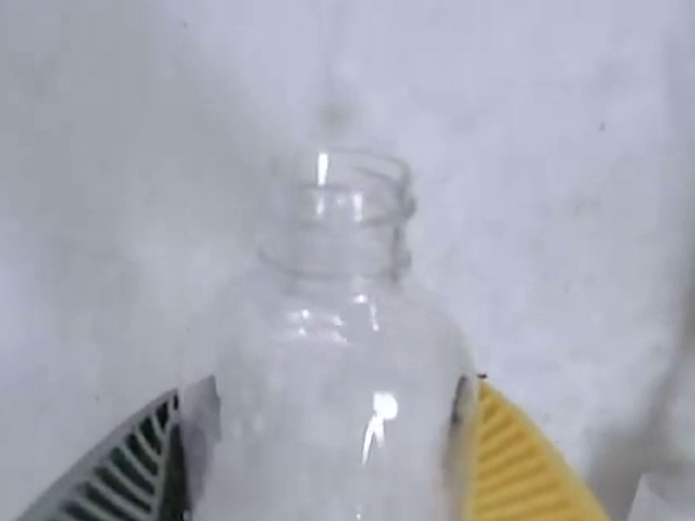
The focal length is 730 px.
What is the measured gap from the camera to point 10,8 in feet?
0.495

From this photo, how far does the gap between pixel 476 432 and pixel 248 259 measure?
0.068 meters

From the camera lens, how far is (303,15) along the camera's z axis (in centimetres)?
15.7

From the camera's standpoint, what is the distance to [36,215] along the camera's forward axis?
0.158 metres

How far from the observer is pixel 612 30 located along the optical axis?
164mm

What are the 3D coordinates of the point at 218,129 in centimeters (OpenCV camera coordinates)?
(-2.8, -2.8, 15.9)

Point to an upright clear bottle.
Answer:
(336, 386)

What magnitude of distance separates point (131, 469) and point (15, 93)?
0.300ft

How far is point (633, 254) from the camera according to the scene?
173 mm

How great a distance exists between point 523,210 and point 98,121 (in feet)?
0.313

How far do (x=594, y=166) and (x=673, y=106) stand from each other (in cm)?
2.1

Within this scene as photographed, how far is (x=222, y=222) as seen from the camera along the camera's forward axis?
162 millimetres

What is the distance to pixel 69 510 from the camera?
3.68 inches

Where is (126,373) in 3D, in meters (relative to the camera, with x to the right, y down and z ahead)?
(-0.051, 0.026, 0.165)

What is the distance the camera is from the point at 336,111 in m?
0.161
